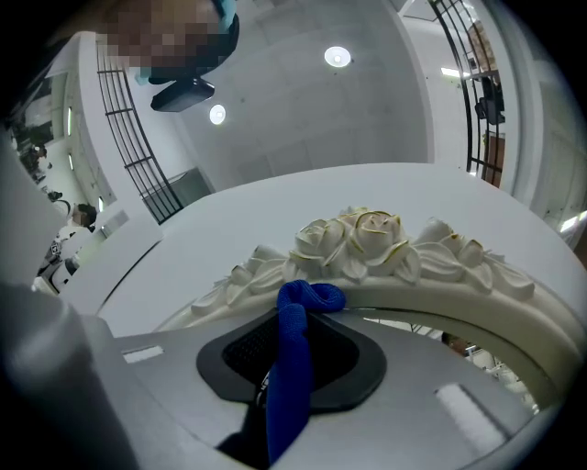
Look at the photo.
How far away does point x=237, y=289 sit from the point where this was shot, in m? about 0.121 m
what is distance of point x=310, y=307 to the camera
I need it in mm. about 100 mm
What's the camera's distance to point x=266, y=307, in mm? about 112 mm
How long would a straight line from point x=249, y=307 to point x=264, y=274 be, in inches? about 1.3 in
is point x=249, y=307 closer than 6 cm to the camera nope
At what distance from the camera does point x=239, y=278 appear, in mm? about 127 mm
